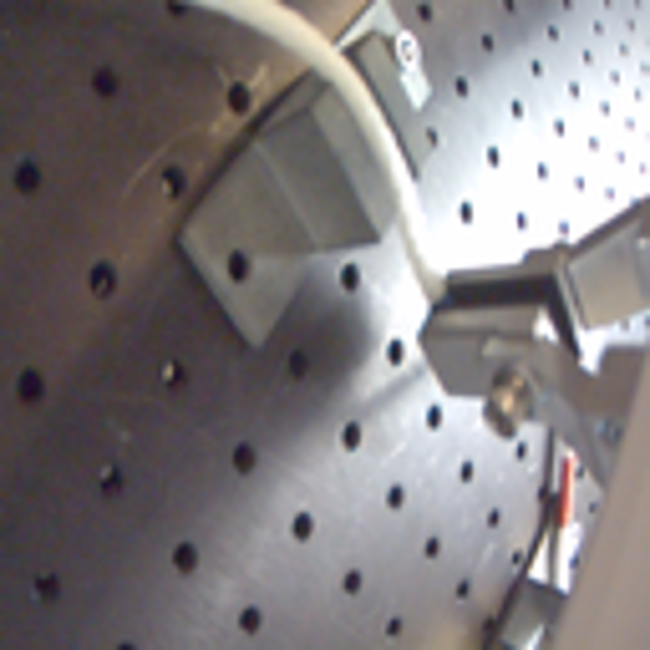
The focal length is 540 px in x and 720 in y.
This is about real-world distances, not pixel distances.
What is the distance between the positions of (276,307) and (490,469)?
0.340 ft

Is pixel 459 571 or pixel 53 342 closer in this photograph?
pixel 53 342

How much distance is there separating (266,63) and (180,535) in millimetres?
94

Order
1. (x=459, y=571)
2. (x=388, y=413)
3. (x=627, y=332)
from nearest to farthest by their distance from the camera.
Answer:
1. (x=388, y=413)
2. (x=459, y=571)
3. (x=627, y=332)

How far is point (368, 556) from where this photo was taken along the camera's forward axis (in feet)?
0.520

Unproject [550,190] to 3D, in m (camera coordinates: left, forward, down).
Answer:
(-0.095, 0.213, -0.045)

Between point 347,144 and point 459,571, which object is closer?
point 347,144

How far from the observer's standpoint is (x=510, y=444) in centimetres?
20.0

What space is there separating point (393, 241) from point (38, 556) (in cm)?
11.7

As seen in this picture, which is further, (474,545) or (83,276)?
(474,545)

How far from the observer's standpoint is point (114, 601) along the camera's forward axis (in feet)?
0.374

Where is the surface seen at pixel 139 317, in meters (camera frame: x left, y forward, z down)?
(0.044, 0.117, -0.002)

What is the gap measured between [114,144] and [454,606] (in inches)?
6.36

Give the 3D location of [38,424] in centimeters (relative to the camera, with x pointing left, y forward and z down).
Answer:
(6.3, 10.4, 1.6)

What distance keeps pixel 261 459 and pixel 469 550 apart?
0.306 ft

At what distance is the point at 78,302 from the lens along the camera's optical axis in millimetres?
109

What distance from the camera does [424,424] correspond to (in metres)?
0.171

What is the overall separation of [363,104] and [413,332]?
68 mm

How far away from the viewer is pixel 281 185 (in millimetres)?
131

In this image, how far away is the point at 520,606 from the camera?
198 millimetres

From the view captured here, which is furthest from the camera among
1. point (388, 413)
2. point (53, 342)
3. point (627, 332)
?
point (627, 332)

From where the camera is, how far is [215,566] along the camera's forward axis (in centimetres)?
13.0

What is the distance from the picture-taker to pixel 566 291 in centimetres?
11.3
